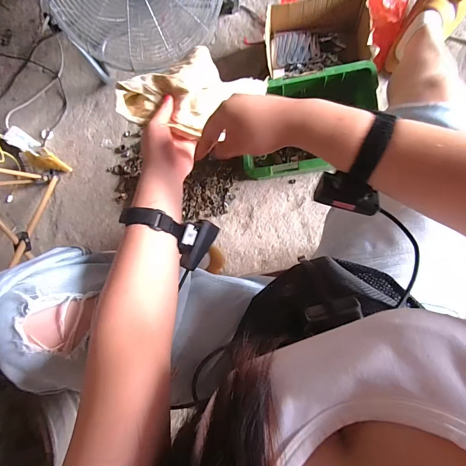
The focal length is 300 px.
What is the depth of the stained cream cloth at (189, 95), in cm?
44.7
